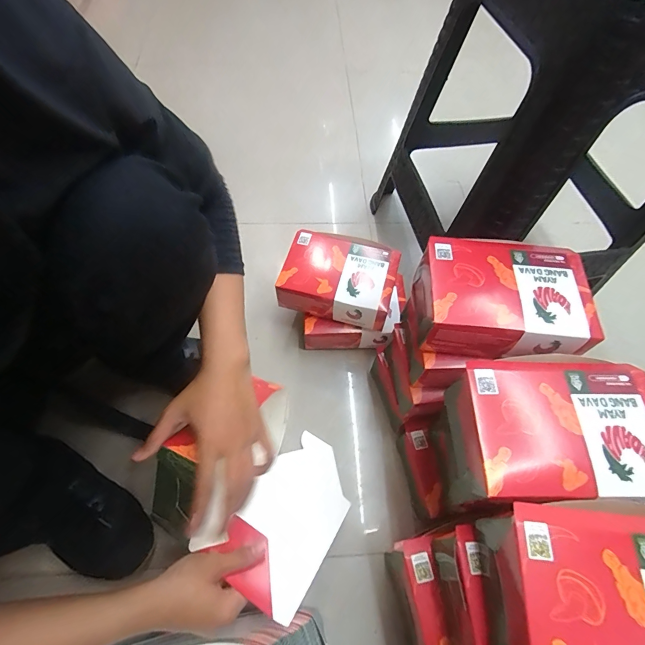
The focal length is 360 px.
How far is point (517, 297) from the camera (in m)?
0.376
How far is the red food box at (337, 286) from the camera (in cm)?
57.2
